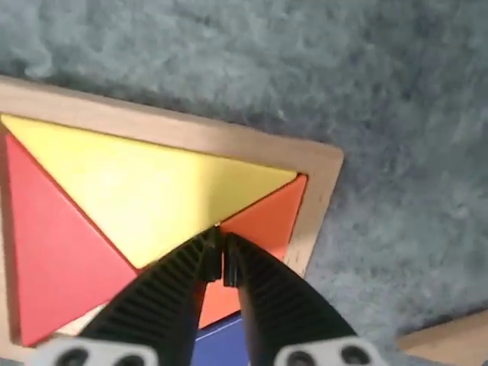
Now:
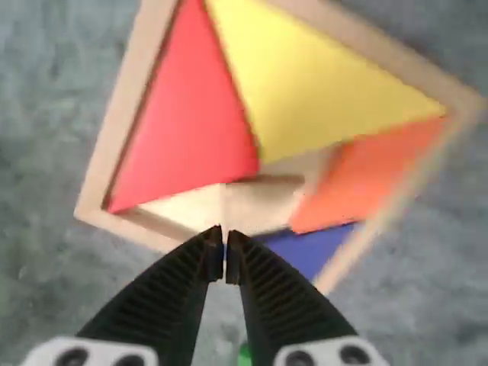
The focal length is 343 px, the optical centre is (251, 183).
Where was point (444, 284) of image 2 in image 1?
[406, 352]
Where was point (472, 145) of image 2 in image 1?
[358, 202]
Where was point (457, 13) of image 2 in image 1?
[275, 80]
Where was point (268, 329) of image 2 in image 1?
on the gripper
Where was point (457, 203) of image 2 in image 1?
[374, 263]
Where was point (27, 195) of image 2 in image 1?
out of view
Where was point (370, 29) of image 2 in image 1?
[184, 124]
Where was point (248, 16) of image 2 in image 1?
[62, 145]
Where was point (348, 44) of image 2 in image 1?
[168, 144]
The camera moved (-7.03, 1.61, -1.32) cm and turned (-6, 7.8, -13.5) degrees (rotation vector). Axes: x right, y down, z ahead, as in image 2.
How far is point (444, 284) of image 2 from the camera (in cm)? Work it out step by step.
Same point in image 1: (406, 352)
Lens distortion: small
Without the rotation = (406, 352) rotated by (6, -7.8, 13.5) degrees = (312, 327)
Shift in x = 312 − 444 = -132 px
Pixels from centre = 312 − 251 = 61 px
Depth = (focal length × move right − pixels from centre × move ahead) ÷ shift = (343 × (-7.03) − 61 × (-1.32)) ÷ (-132) = (-2411.29 − (-80.52)) ÷ (-132) = -2330.77 ÷ (-132) = 17.7 cm
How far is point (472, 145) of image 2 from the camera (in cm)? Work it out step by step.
Same point in image 1: (358, 202)
Lens distortion: small
Without the rotation = (358, 202) rotated by (6, -7.8, 13.5) degrees = (306, 185)
Shift in x = 306 − 472 = -166 px
Pixels from centre = 306 − 251 = 55 px
Depth = (focal length × move right − pixels from centre × move ahead) ÷ shift = (343 × (-7.03) − 55 × (-1.32)) ÷ (-166) = (-2411.29 − (-72.6)) ÷ (-166) = -2338.69 ÷ (-166) = 14.1 cm
